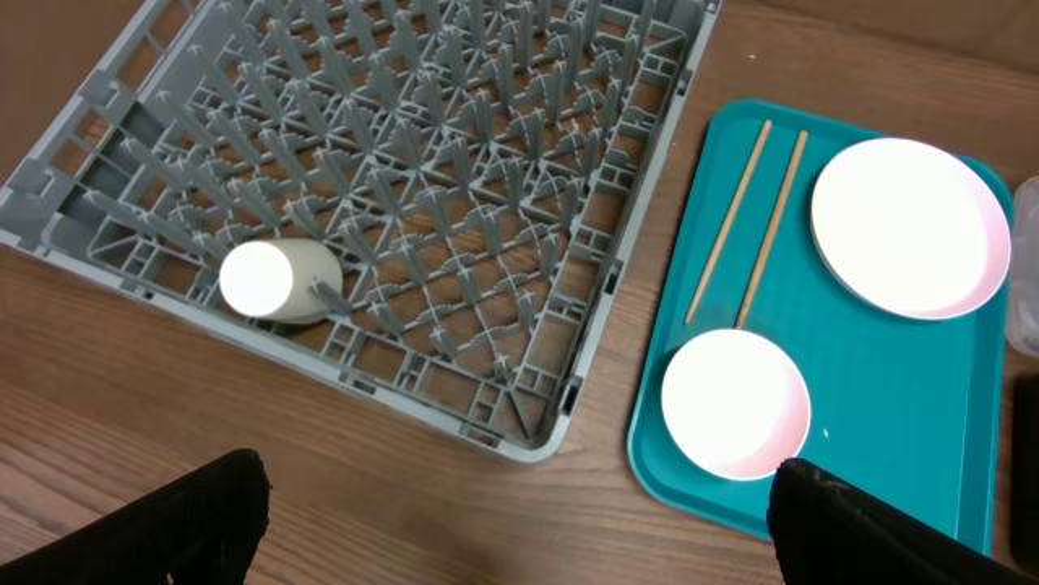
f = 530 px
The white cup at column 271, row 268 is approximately 6.2 centimeters in width.
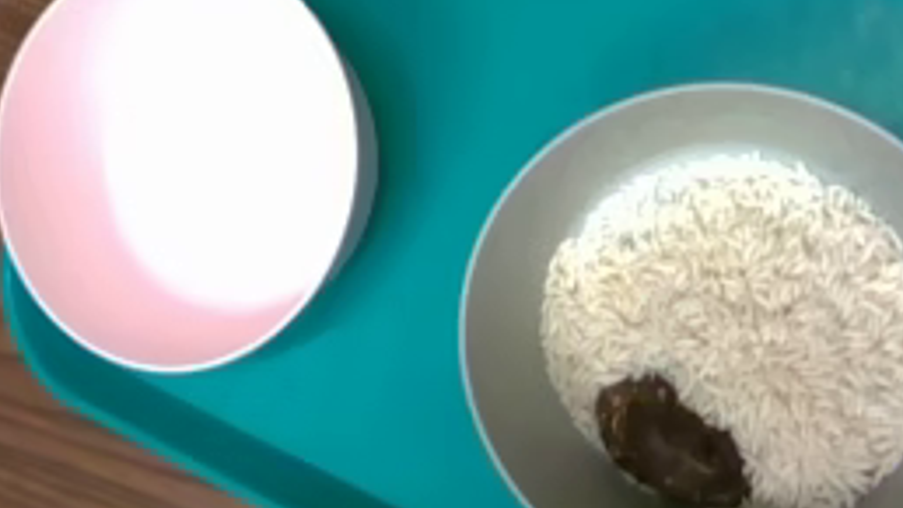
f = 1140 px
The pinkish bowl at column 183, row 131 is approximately 11.6 centimeters in width.
